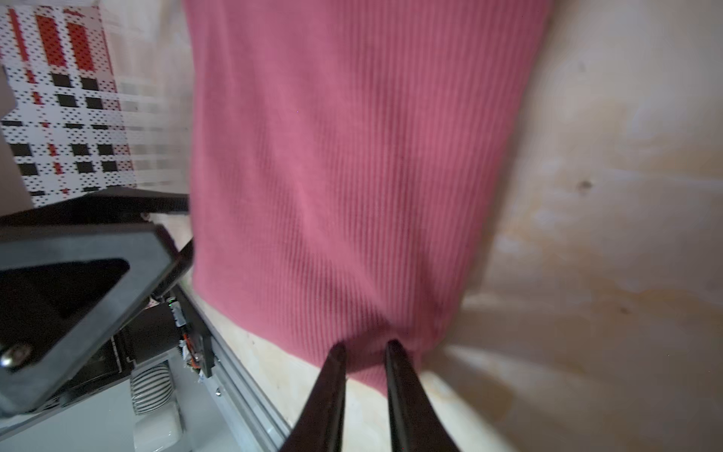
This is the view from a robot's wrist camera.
- Which is nearer to the camera, would you say: point (507, 132) or point (282, 425)?
- point (507, 132)
- Give me the depth of point (327, 208).
- roughly 8.4 cm
- Are the camera and point (304, 103) separated by more than 4.2 cm?
- yep
- Need to know if point (295, 417) is further from the camera than point (159, 255).
- yep
